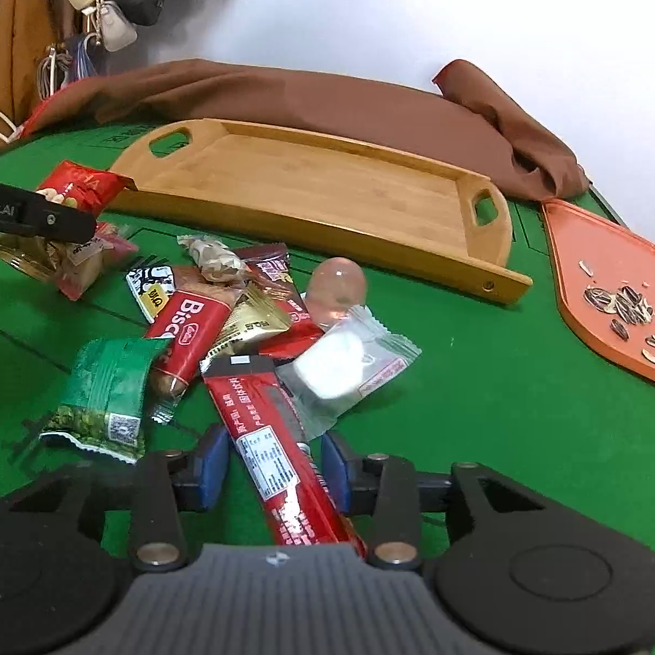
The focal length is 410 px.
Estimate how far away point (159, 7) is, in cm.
73.2
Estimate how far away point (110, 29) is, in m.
0.657
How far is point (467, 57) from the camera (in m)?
0.720
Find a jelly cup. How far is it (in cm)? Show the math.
Location: (336, 291)
Edge pixels: (306, 308), (362, 270)
Size in the image = sqrt((362 - 306)^2 + (308 - 270)^2) = 68 px
Real size: about 3.8 cm
Depth = focal length * real size / size in the image = 410 * 3.8 / 68 = 22.9 cm
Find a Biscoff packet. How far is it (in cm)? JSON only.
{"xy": [188, 340], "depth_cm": 19.2}
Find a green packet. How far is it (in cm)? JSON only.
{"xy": [106, 395], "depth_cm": 15.7}
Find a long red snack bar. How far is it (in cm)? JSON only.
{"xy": [278, 455], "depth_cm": 13.2}
